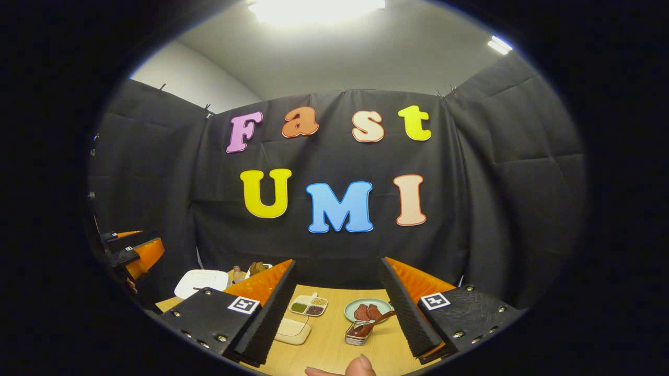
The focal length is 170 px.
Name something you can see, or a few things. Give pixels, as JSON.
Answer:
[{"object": "metal chopstick holder", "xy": [357, 334]}, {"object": "cream box", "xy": [292, 330]}, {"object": "rice cooker", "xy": [201, 282]}, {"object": "wooden table", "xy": [334, 344]}]

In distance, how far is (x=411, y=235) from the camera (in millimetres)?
815

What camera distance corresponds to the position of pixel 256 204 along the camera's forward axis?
890 millimetres

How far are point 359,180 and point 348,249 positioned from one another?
1.390ft

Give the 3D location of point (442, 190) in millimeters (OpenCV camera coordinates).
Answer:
(602, -10, 813)

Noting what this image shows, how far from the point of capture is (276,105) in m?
0.965

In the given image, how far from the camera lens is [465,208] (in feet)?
2.327

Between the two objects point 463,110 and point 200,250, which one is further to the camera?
point 200,250

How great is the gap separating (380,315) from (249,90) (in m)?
3.780

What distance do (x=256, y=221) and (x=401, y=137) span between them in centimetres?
101.9

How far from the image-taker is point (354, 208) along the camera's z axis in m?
0.874

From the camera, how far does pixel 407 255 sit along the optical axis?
0.800 m

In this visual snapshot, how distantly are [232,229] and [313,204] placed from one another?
0.563 meters

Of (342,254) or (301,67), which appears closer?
(342,254)

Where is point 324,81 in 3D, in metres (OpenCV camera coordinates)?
(-0.196, -2.178, 2.305)

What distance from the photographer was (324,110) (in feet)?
3.066

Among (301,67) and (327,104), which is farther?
(301,67)

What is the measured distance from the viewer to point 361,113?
92.9 cm
